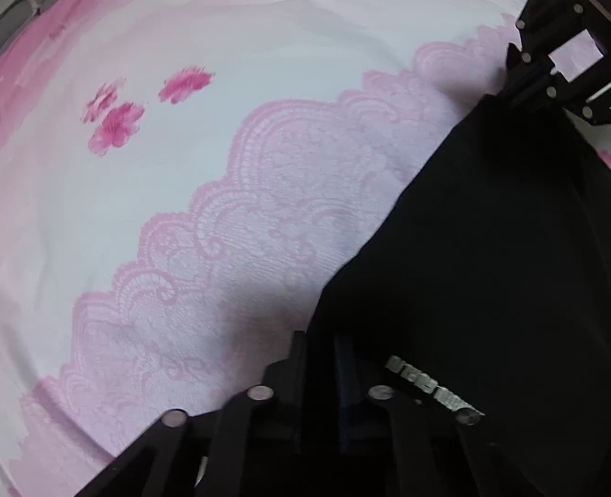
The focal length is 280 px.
depth of the black pants @ column 508, row 254: 118 mm
pixel column 106, row 367 distance from lens: 116 mm
measured depth of pixel column 361, row 69: 151 mm
nearest to cam (pixel column 278, row 394|pixel column 101, row 146): Pixel column 278, row 394
distant one of pixel column 225, row 59, pixel column 365, row 222: Pixel column 225, row 59
